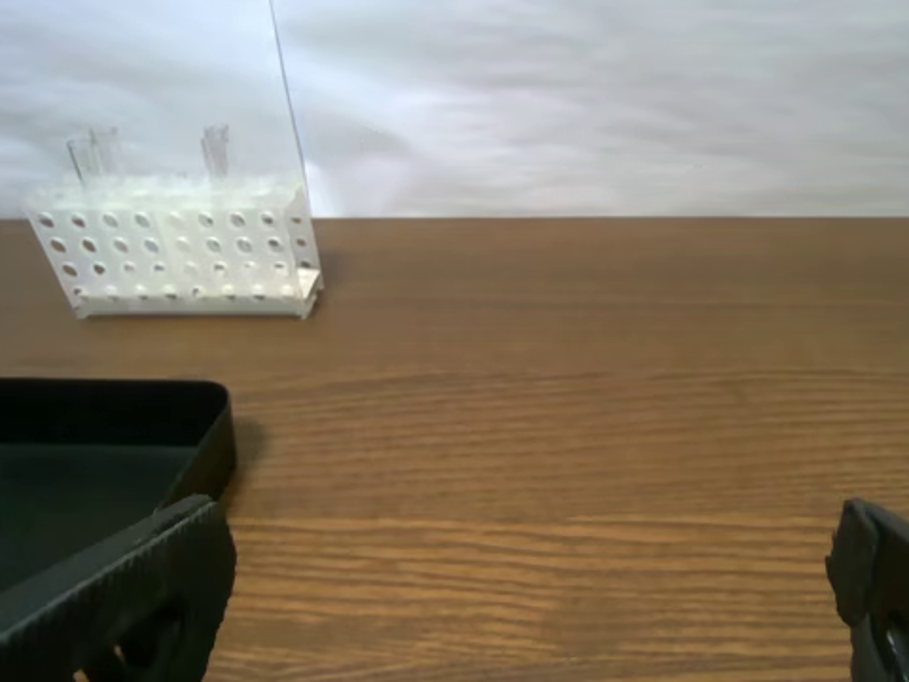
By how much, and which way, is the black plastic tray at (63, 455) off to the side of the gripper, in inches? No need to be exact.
Left 11 inches.

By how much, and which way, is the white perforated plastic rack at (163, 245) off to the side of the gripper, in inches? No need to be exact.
Left 11 inches.

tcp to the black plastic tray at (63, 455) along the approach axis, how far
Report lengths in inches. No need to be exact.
7 inches.

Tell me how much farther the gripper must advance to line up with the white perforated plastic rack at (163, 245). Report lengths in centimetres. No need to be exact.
32 centimetres.

